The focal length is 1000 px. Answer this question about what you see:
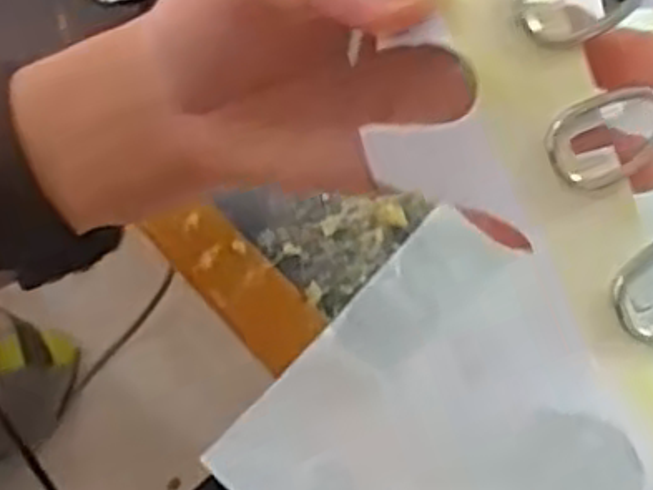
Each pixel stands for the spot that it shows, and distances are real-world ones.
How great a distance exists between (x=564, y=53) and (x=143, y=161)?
13.0cm

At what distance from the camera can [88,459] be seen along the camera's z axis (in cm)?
117.0

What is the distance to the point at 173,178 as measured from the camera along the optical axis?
0.29m

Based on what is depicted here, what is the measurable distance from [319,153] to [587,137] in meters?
0.09

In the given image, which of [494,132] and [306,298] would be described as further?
[306,298]

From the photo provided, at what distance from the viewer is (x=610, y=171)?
21.5 centimetres

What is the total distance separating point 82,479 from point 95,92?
93.3 cm

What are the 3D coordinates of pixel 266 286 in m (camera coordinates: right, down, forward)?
(-0.021, 0.015, 0.386)

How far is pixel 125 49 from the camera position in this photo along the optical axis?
286 mm

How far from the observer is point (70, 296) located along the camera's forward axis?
1.46 m

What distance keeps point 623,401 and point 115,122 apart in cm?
15.9

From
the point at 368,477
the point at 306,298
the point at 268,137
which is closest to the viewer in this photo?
the point at 268,137

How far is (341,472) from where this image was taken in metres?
0.34

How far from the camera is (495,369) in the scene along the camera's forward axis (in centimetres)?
35.0

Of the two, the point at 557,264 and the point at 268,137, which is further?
the point at 268,137

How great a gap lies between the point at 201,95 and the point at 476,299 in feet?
0.45

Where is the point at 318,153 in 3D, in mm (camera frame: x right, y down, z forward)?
(-2, -25, 278)

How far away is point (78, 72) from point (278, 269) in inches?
4.71

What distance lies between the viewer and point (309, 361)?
36.4cm

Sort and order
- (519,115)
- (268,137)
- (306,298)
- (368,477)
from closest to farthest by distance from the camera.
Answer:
(519,115) → (268,137) → (368,477) → (306,298)

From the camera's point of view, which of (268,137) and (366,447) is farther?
(366,447)

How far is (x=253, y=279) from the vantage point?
38.9 centimetres

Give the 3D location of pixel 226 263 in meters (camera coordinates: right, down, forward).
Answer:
(-0.037, 0.006, 0.395)
